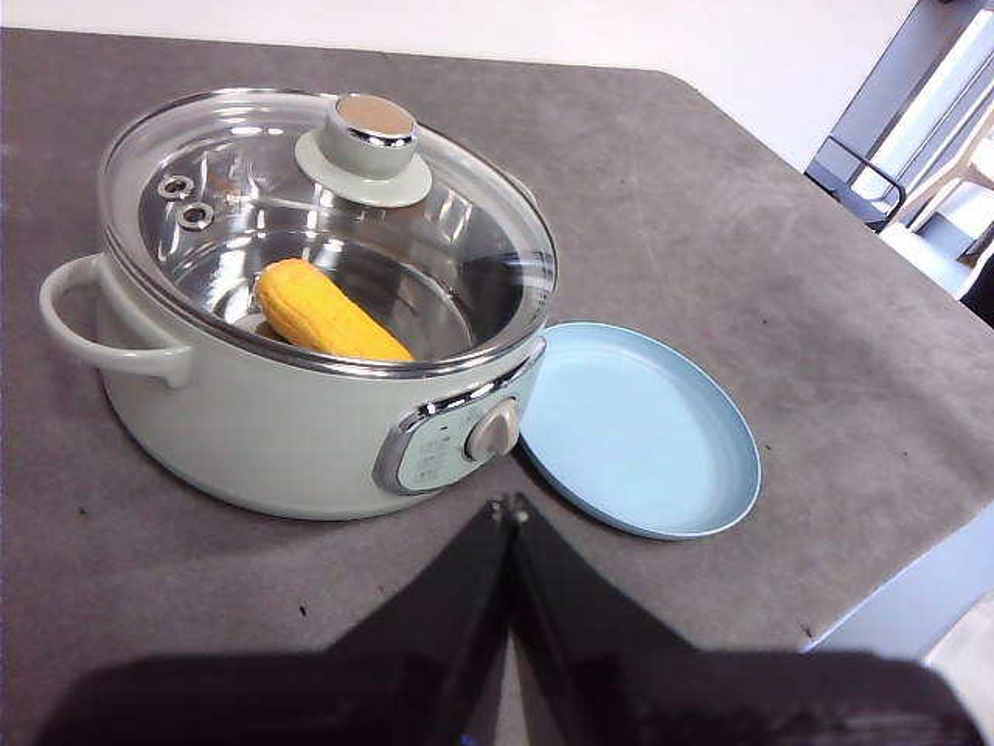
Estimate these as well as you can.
Question: Which way should I jog the tool to line it up with the lid at <229, 182>, left or right?
Answer: Left

Question: Based on the wrist camera image, which vertical direction must the end effector shift to point directly at the lid at <229, 182>?
Answer: Up

Question: what's the forward distance to the lid at <229, 182> from the fingertips along the gripper's axis
Answer: 31.4 cm

Question: Does the corn lie on the left-hand or right-hand side of the gripper?
Answer: Left

Question: camera to the corn distance pls
Answer: 40.2 cm

